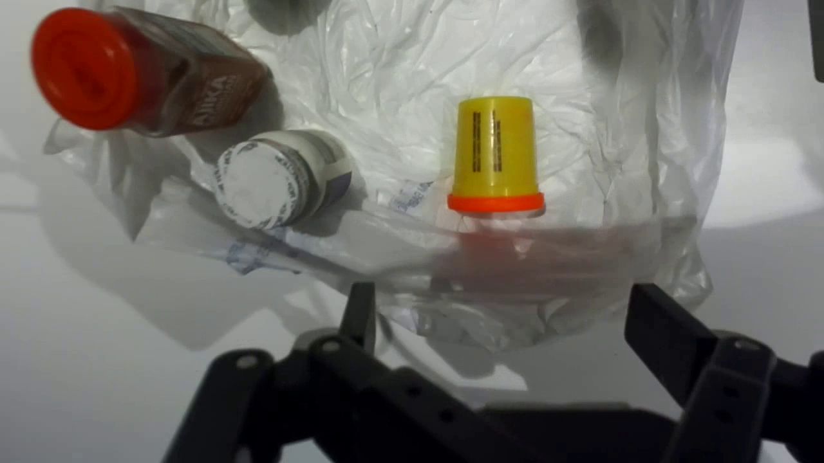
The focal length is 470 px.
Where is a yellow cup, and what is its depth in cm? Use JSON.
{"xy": [496, 177], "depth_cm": 22.9}
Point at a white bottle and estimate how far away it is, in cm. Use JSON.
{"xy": [284, 171], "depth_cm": 20.2}
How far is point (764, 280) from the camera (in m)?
0.273
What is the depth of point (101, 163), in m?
0.231
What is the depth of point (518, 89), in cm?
25.5
